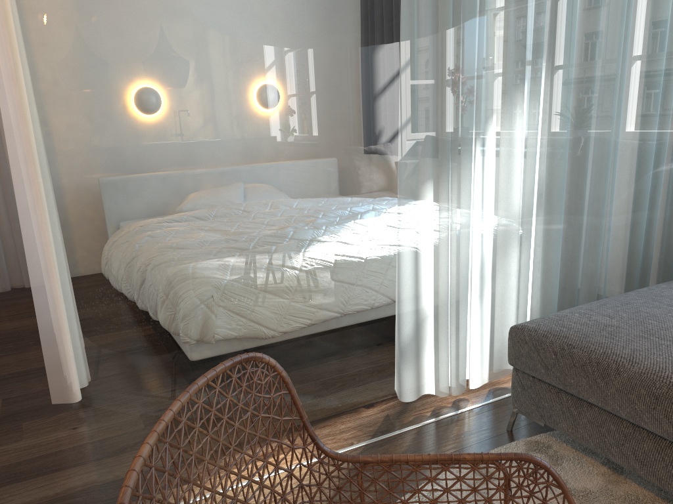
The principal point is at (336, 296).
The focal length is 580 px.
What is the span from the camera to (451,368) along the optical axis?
2.13 meters

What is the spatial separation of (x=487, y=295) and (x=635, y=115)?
3.06 ft

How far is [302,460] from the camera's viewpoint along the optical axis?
1915mm

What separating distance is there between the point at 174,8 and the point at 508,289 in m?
1.44

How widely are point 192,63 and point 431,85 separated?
2.42ft

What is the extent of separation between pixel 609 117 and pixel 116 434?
2.03 metres

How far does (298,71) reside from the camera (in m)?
1.59

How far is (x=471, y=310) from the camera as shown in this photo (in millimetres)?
2101

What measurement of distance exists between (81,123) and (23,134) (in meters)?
0.83

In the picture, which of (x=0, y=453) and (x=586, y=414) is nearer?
(x=586, y=414)

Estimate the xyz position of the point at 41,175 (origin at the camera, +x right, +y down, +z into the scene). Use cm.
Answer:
(-70, -28, 137)

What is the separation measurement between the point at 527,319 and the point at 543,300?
0.33ft

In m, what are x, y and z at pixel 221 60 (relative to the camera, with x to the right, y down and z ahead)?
(-0.29, -0.61, 1.49)

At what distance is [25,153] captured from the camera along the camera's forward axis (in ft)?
6.73

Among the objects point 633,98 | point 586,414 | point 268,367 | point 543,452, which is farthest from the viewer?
point 633,98

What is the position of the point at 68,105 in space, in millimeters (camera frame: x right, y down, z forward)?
(-628, -444, 1359)

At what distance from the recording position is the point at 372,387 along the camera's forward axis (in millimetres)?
1976

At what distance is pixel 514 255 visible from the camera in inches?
84.0

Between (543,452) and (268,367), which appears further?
(543,452)

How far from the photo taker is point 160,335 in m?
1.59

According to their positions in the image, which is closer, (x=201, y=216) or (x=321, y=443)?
(x=321, y=443)

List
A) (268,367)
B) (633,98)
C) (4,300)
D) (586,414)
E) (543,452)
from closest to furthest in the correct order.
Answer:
(268,367) < (586,414) < (543,452) < (633,98) < (4,300)

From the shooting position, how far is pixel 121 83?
1.40m
